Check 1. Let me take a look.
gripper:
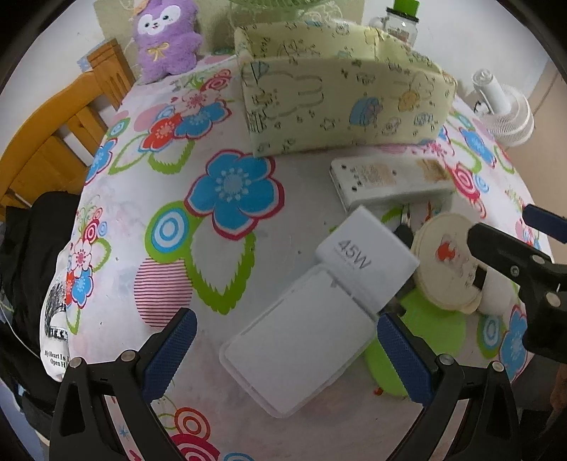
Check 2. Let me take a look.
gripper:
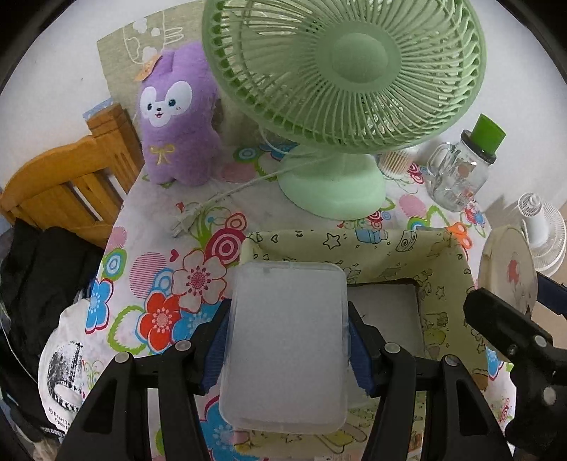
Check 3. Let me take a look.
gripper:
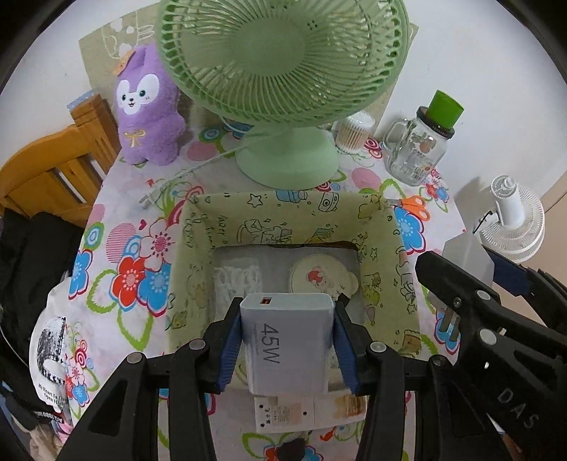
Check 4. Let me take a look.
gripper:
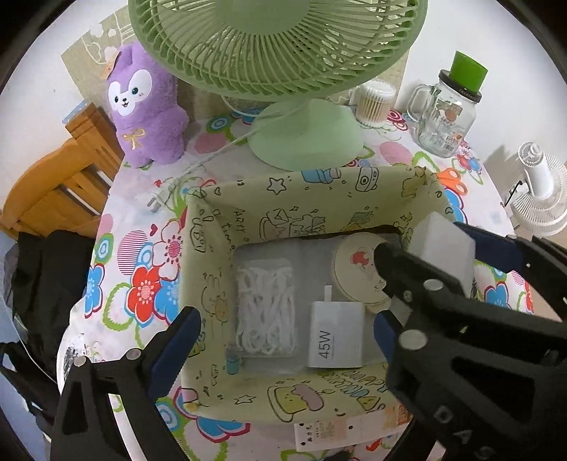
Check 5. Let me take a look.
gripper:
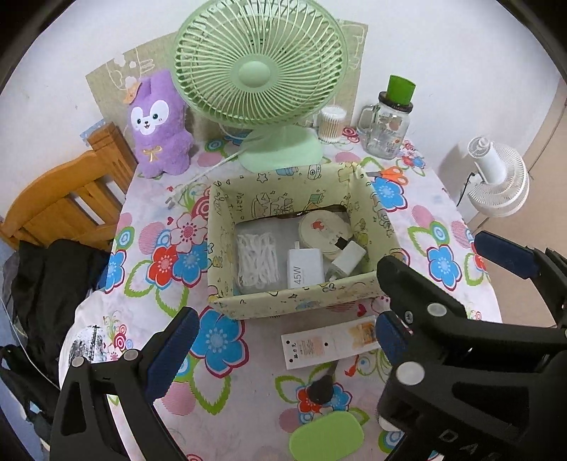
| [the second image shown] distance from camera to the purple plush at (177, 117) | 8.8 inches. |
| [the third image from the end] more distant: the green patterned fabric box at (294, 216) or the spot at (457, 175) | The spot at (457, 175). |
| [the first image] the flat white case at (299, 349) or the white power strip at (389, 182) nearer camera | The flat white case. |
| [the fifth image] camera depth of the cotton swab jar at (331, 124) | 15.7 inches. |
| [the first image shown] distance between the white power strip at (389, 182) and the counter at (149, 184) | 8.8 inches. |
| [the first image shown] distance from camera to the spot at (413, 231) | 6.4 inches. |
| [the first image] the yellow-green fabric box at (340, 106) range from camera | 5.5 inches. |
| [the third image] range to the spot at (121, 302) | 8.6 inches. |
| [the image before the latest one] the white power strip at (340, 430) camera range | 5.5 inches. |
